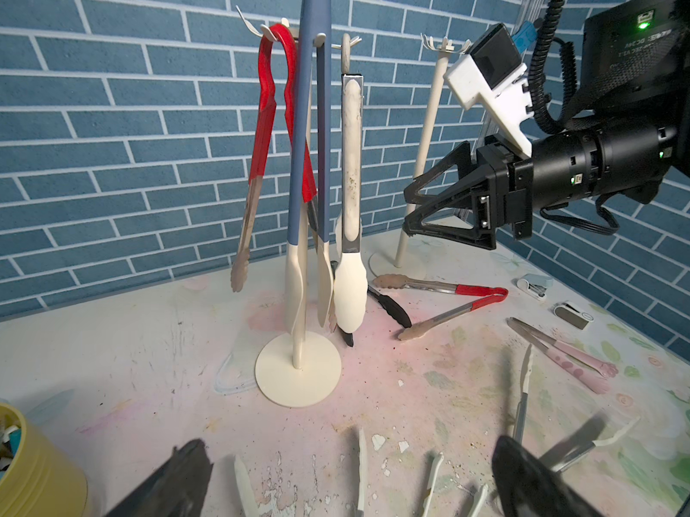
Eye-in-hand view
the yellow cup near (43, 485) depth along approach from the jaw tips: 3.2 in
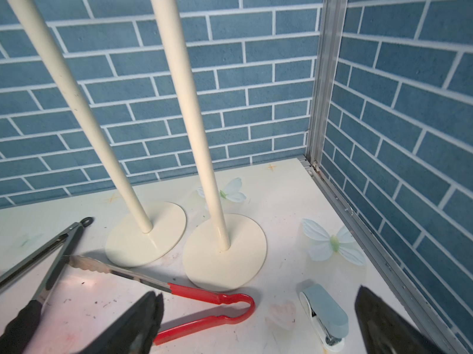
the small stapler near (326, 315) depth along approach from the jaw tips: 2.9 in
